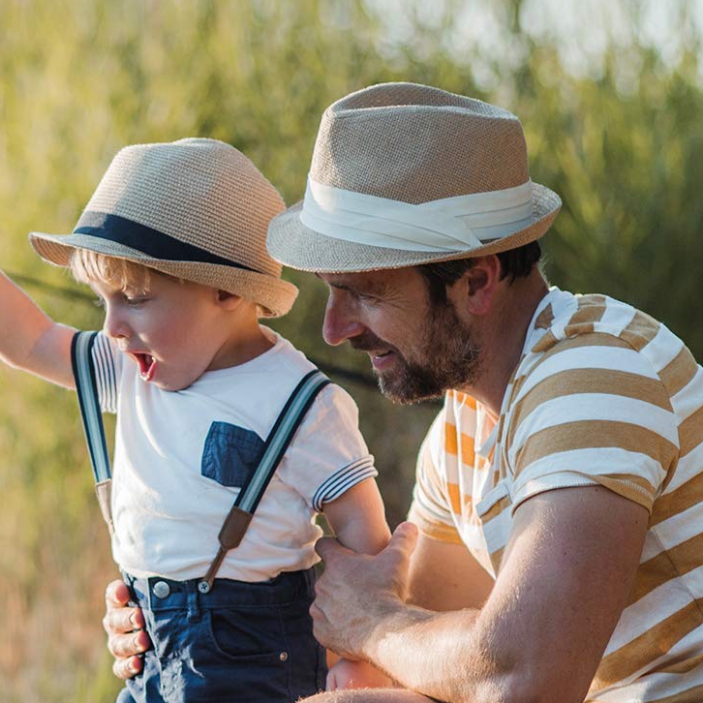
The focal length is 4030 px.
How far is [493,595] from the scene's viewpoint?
443cm

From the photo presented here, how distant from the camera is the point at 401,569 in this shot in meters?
5.02

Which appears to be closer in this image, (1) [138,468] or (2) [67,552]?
(1) [138,468]

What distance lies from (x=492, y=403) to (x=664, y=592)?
0.32 metres

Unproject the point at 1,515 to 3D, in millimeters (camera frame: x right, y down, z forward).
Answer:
(-837, 392, 9602)

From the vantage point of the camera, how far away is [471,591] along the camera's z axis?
5.37m

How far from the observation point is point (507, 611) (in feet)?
14.3

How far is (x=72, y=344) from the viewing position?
5632 millimetres

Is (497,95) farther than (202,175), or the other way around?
(497,95)

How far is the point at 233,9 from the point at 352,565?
645cm

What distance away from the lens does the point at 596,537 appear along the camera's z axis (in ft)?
14.2

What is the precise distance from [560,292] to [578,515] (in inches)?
24.2

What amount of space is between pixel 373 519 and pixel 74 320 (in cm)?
458

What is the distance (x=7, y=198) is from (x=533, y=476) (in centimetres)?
552

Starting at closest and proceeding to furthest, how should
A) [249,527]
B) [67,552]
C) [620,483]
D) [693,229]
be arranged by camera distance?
[620,483] < [249,527] < [67,552] < [693,229]

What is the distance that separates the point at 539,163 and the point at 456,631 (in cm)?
762

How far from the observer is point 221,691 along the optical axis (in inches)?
200

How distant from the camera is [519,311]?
4842 mm

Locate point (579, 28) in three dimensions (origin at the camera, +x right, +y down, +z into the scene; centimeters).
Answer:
(71, -100, 1259)

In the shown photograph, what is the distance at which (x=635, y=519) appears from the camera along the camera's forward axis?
4.40 m

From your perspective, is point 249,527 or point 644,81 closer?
point 249,527

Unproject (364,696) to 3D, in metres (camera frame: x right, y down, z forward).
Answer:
(0.02, 0.41, 4.72)

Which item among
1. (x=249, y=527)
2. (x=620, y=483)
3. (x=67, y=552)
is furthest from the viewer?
(x=67, y=552)
